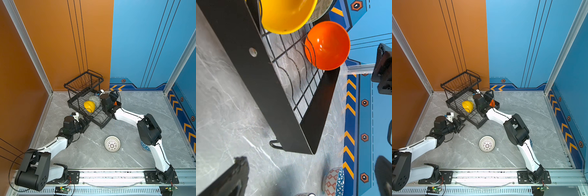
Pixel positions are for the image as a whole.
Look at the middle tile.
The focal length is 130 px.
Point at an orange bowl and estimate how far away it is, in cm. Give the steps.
Pixel: (326, 46)
Edges: (309, 61), (345, 29)
Size in the image = √((345 − 309)² + (61 − 29)²) = 48 px
True size ≈ 11.6 cm
Depth = focal length × true size ÷ size in the image = 130 × 11.6 ÷ 48 = 31.4 cm
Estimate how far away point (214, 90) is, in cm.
15.5
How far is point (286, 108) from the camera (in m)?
0.15
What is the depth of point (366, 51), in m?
0.74
